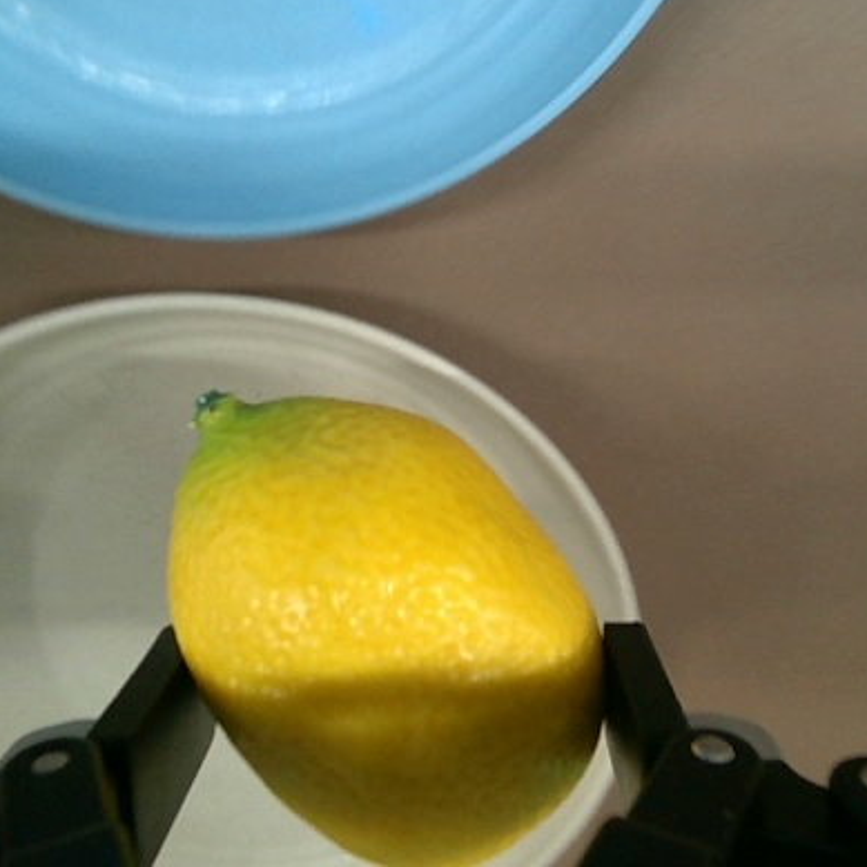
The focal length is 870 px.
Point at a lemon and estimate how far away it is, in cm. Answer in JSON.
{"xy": [393, 643], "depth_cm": 12.3}
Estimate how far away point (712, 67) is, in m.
0.185
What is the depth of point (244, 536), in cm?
13.1
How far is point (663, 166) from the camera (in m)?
0.192
